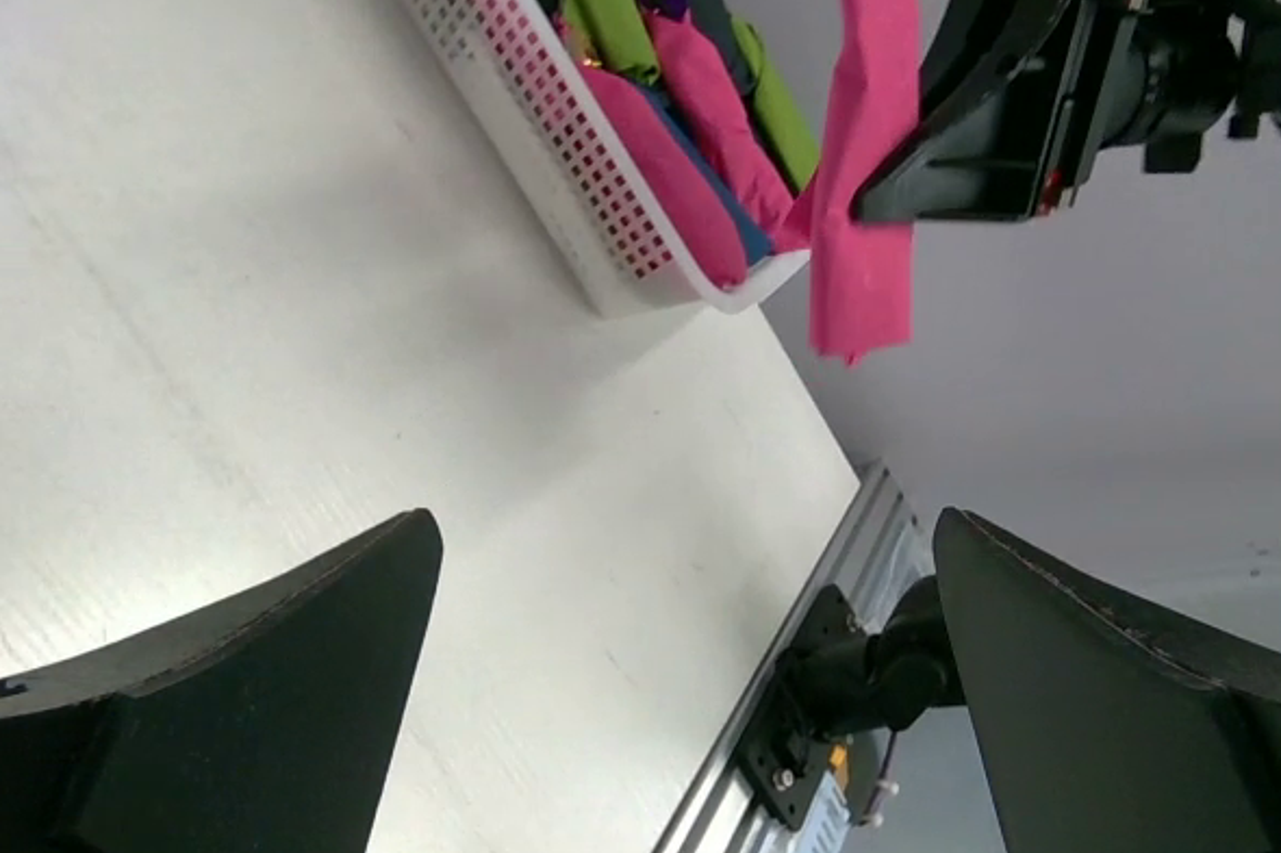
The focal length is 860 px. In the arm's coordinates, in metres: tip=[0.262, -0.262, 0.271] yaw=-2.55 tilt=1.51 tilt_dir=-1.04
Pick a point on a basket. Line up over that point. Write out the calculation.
Basket: at (563, 135)
Spot straight below the gripper: (146, 760)
Gap right in the image ≈ 0.088 m
Gap up in the image ≈ 0.367 m
Image right, in the arm's axes = (cos(yaw), sin(yaw)) = (cos(-2.55), sin(-2.55)) = (-0.830, -0.558)
Image up, in the arm's axes = (-sin(yaw), cos(yaw)) = (0.558, -0.830)
Move = gap right × image right + gap up × image up = 0.088 × (-0.830, -0.558) + 0.367 × (0.558, -0.830) = (0.132, -0.354) m
New position = tip + move = (0.262, -0.262) + (0.132, -0.354) = (0.394, -0.616) m
Distance to move = √(0.132² + (-0.354)²) = 0.378 m
Lined up before moving (within 0.02 m)? 0.378 ≥ 0.02, so no
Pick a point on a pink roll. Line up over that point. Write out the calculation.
Pink roll: at (863, 157)
Spot straight below the gripper: (146, 760)
Gap right in the image ≈ 0.103 m
Gap up in the image ≈ 0.202 m
Image right, in the arm's axes = (cos(yaw), sin(yaw)) = (cos(-2.55), sin(-2.55)) = (-0.830, -0.558)
Image up, in the arm's axes = (-sin(yaw), cos(yaw)) = (0.558, -0.830)
Move = gap right × image right + gap up × image up = 0.103 × (-0.830, -0.558) + 0.202 × (0.558, -0.830) = (0.027, -0.225) m
New position = tip + move = (0.262, -0.262) + (0.027, -0.225) = (0.289, -0.487) m
Distance to move = √(0.027² + (-0.225)²) = 0.227 m
Lined up before moving (within 0.02 m)? 0.227 ≥ 0.02, so no
